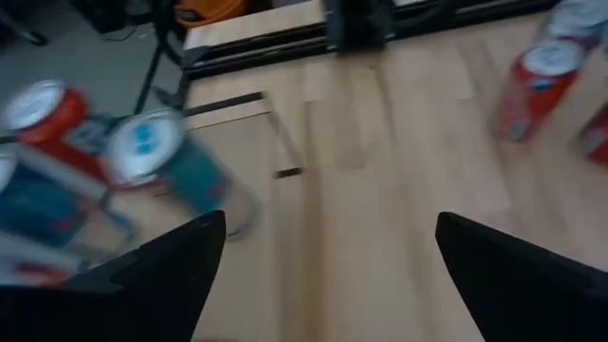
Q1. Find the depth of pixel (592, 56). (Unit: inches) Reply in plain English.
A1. From where the picture was taken, pixel (592, 56) is about 18.4 inches away.

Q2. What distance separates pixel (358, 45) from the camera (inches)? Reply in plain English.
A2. From the viewpoint of this photo, pixel (358, 45) is 22.7 inches away.

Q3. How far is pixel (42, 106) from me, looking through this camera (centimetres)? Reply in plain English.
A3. The estimated depth of pixel (42, 106) from the camera is 25.9 centimetres.

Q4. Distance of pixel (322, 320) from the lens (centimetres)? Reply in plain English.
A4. In this image, the depth of pixel (322, 320) is roughly 37.5 centimetres.

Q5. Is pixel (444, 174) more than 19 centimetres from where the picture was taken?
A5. Yes.

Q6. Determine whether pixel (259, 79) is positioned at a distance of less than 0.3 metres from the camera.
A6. No.

